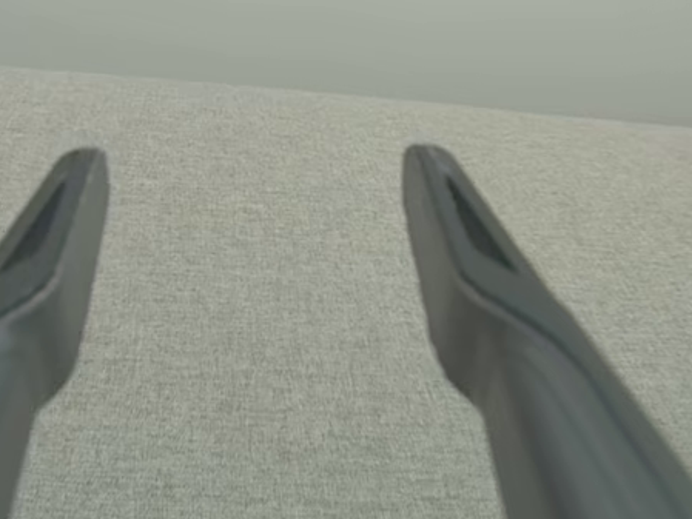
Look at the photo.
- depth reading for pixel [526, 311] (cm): 8.1
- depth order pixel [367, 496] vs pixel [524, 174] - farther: pixel [524, 174]
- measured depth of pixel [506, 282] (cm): 8.4
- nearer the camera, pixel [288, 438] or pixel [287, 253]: pixel [288, 438]
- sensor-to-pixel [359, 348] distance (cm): 29.3
